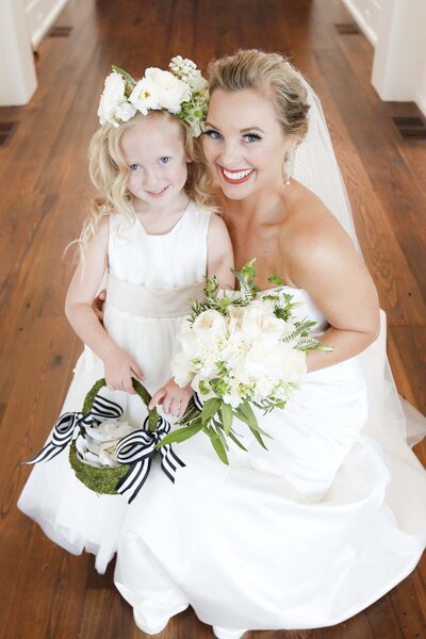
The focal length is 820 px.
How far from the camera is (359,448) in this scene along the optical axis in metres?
2.23

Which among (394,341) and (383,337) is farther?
(394,341)

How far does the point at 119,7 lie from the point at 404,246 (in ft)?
15.1

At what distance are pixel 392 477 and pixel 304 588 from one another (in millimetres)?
502

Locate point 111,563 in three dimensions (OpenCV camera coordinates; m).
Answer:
(-0.29, 0.70, 2.35)

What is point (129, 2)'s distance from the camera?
7512 mm

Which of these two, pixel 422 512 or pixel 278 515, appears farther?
pixel 422 512

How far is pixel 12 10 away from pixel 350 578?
413cm

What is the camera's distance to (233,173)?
1.97 meters

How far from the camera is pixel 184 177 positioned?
6.69 ft

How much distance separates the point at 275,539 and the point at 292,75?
1116 mm

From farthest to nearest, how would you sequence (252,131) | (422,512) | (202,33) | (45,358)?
(202,33) → (45,358) → (422,512) → (252,131)

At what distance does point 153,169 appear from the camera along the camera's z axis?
1.98 m

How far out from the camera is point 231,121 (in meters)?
1.92

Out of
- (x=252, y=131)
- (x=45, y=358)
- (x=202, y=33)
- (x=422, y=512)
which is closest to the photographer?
(x=252, y=131)

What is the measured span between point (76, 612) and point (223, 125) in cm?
136

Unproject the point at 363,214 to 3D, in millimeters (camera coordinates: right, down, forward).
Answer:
(759, -528, 4137)

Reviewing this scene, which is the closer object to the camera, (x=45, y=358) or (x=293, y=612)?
(x=293, y=612)

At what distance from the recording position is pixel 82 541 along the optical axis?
2.31 meters

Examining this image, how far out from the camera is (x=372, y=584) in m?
2.23

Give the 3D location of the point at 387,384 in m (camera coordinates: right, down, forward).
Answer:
(0.56, 0.21, 2.65)

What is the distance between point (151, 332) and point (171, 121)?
0.53 m

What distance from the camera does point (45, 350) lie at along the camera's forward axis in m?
3.25
